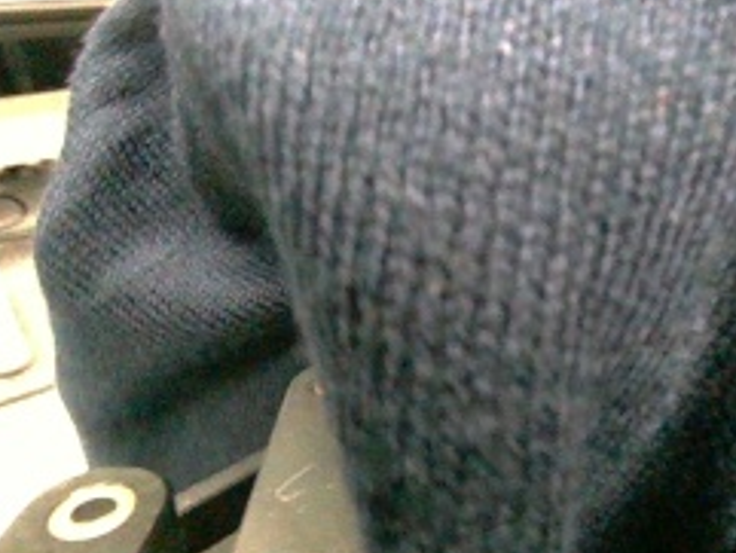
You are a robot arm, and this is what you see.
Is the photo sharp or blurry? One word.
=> Blurry
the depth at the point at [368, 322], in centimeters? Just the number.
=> 5.4
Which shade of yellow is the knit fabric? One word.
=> Navy
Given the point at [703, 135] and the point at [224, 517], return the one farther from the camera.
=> point at [224, 517]
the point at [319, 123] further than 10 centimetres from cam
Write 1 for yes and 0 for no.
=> 0
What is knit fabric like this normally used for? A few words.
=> Making warm clothing
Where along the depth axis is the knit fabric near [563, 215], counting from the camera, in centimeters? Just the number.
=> 5.1
